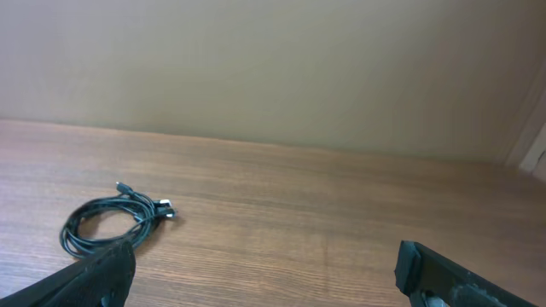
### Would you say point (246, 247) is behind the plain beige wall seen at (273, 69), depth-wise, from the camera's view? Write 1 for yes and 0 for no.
0

